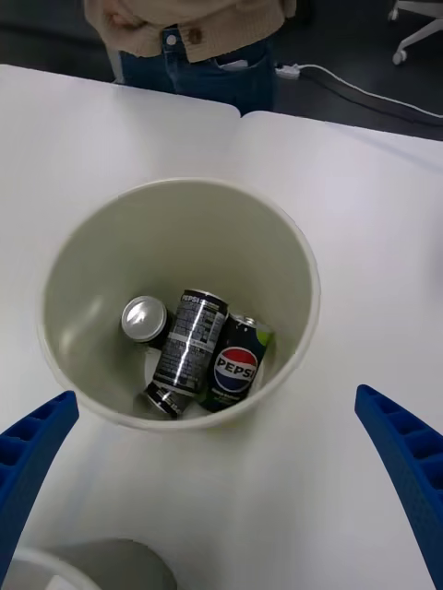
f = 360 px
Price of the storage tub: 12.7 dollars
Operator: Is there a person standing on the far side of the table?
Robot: Yes, part of a person in a beige top and blue jeans is visible there.
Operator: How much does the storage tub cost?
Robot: The storage tub costs 12.7 dollars.
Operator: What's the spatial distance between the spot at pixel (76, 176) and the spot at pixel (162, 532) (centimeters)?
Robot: ~55 cm
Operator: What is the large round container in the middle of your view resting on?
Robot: A white table
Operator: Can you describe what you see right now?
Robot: I see a pale round bin holding several dark drink cans on a white table, with blue gripper fingers at the sides, part of another container at the bottom and a person standing across the table.
